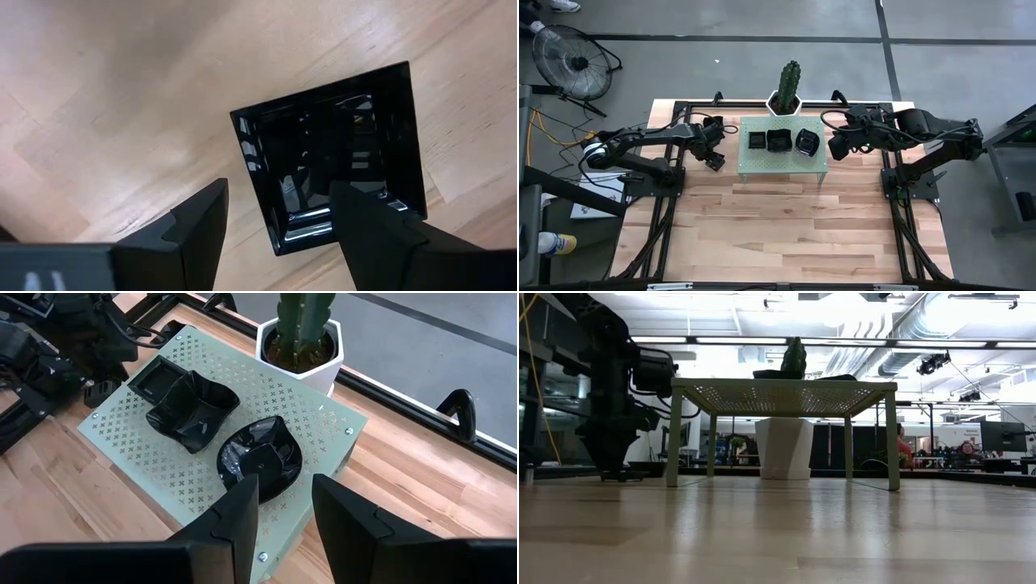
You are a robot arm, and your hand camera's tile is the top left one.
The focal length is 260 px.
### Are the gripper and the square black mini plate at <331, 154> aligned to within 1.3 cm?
No

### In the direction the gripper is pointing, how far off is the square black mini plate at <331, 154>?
I'd say 6 mm.

